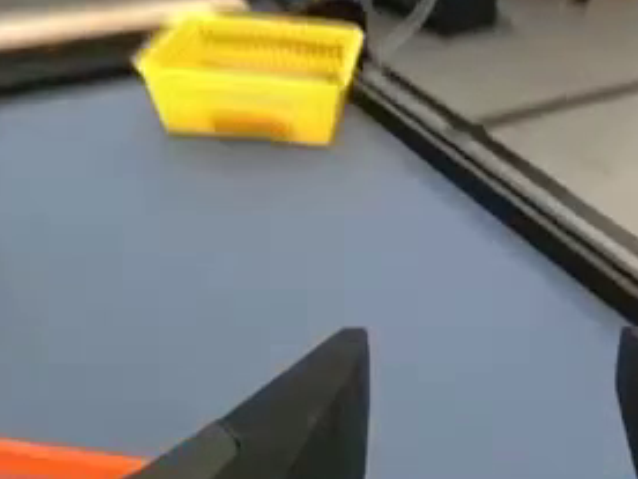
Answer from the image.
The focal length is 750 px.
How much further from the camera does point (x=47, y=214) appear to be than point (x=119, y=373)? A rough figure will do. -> 0.11 metres
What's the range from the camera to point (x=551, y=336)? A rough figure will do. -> 0.38 metres
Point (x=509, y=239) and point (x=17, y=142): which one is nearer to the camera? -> point (x=509, y=239)
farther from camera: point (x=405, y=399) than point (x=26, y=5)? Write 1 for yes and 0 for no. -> 0
